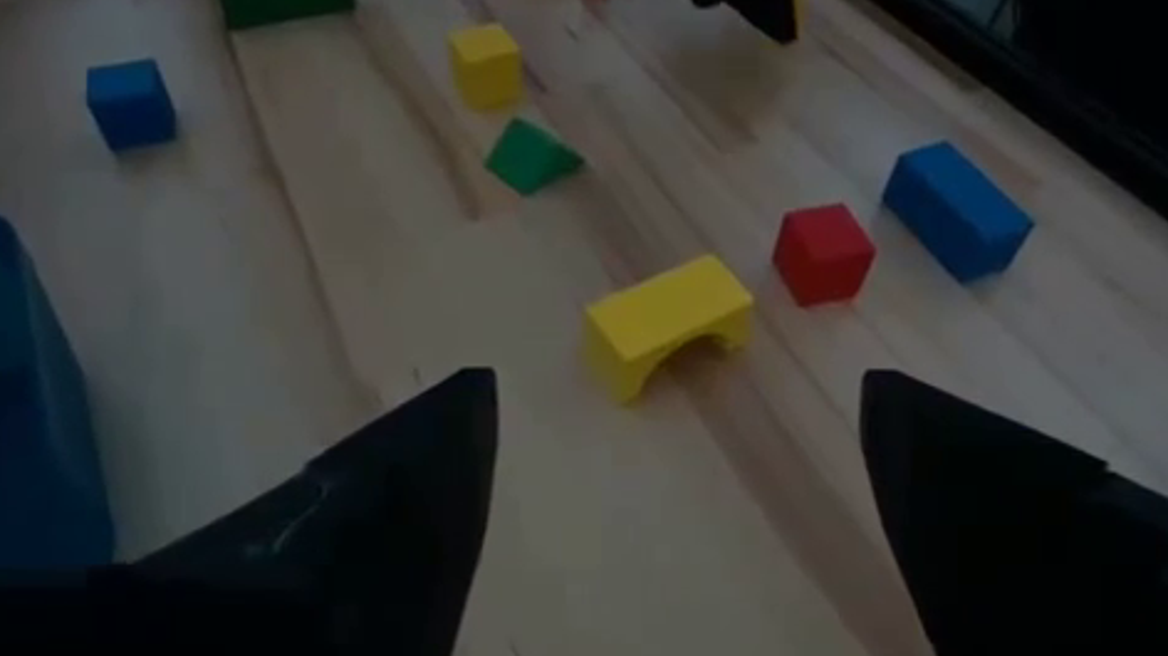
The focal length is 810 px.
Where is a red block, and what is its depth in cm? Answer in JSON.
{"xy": [825, 256], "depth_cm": 33.3}
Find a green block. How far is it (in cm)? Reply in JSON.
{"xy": [533, 159], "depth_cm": 39.1}
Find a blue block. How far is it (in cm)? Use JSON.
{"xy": [966, 221], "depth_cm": 35.7}
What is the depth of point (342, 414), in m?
0.301
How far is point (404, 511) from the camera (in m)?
0.072
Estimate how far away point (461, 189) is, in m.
0.388
